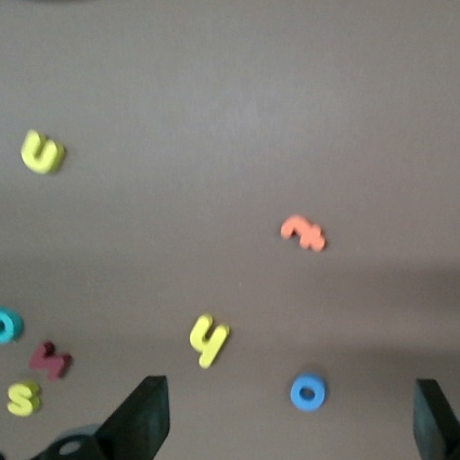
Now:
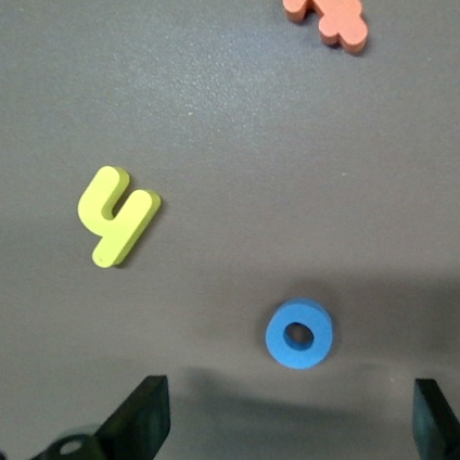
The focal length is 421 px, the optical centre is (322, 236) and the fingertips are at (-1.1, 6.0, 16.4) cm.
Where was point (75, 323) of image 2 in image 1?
[191, 398]
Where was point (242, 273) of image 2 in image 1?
[275, 363]
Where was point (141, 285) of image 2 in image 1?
[223, 375]
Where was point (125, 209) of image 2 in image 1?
[213, 337]
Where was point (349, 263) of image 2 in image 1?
[330, 352]
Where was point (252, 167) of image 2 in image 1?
[274, 306]
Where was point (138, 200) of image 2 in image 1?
[219, 331]
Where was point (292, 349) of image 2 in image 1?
[305, 401]
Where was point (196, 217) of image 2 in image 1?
[248, 335]
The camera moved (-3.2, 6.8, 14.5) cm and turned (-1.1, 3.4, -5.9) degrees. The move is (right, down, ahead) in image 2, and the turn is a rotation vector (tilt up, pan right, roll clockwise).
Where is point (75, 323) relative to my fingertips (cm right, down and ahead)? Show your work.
In image 1: (191, 398)
Lens distortion: small
Corrected for the turn = (191, 398) rotated by (1.1, -3.4, 5.9) degrees = (148, 376)
Shift in x = 148 - 75 = 73 px
Pixels from centre = 148 - 322 = -174 px
Depth = (focal length * move right - pixels from centre * move ahead) / shift = (421 * (-3.2) - (-174) * 14.5) / 73 = (-1347.2 - (-2523)) / 73 = 1175.8 / 73 = 16.1 cm
Right of the camera = (x - centre x) * depth / focal length = (75 - 322) * 16.1 / 421 = -9.4 cm
Down from the camera = (y - centre y) * depth / focal length = (323 - 236) * 16.1 / 421 = 3.3 cm
From the fingertips = (right, down, depth) - fingertips = (-9.4, 3.3, 16.1) - (-1.1, 6.0, 16.4) = (-8.3, -2.7, -0.3) cm
Between the fingers? no
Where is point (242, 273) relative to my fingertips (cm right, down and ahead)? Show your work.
In image 1: (275, 363)
Lens distortion: small
Corrected for the turn = (275, 363) rotated by (1.1, -3.4, 5.9) degrees = (237, 349)
Shift in y = 349 - 273 = 76 px
Pixels from centre = 349 - 236 = 113 px
Depth = (focal length * move down - pixels from centre * move ahead) / shift = (421 * 6.8 - 113 * 14.5) / 76 = (2862.8 - 1638.5) / 76 = 1224.3 / 76 = 16.1 cm
Right of the camera = (x - centre x) * depth / focal length = (242 - 322) * 16.1 / 421 = -3.1 cm
Down from the camera = (y - centre y) * depth / focal length = (273 - 236) * 16.1 / 421 = 1.4 cm
From the fingertips = (right, down, depth) - fingertips = (-3.1, 1.4, 16.1) - (-1.1, 6.0, 16.4) = (-2.0, -4.6, -0.3) cm
Between the fingers? no
